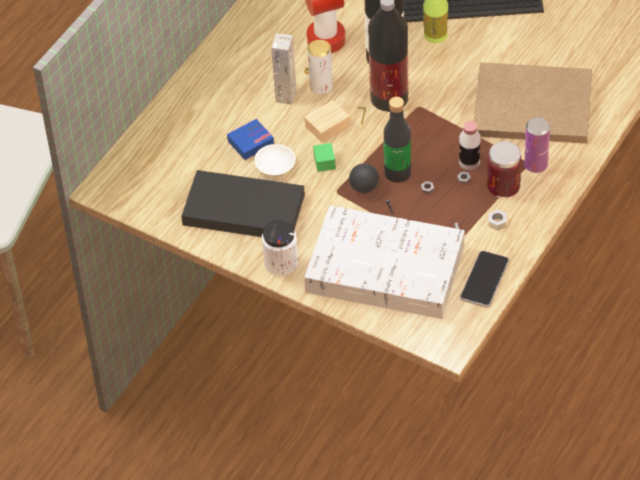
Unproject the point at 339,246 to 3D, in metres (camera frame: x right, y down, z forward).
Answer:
(0.042, 0.014, 4.932)

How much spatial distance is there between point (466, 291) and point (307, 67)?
0.75m

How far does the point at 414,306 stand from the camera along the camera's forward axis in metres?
4.86

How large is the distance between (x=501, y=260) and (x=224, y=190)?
0.63m

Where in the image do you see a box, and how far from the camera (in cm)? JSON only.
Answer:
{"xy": [532, 98], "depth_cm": 521.9}

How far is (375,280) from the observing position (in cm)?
487.0

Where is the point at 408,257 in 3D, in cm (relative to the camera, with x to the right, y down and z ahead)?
(18.8, 3.7, 490.6)

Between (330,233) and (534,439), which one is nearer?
(330,233)

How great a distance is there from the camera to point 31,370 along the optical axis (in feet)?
19.16

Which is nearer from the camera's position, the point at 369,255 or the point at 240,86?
the point at 369,255

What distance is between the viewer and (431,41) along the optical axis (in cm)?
537.3

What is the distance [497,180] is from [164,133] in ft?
2.55

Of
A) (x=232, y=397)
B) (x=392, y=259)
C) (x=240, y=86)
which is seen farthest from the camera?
(x=232, y=397)

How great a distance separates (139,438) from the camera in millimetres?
5695

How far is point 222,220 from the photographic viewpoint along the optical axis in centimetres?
501.6

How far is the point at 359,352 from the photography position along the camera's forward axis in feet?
19.15

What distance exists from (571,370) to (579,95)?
86.0 cm

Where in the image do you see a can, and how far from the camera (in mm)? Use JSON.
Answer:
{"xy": [537, 145], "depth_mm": 5034}

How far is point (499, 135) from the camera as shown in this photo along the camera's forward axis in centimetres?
517.2
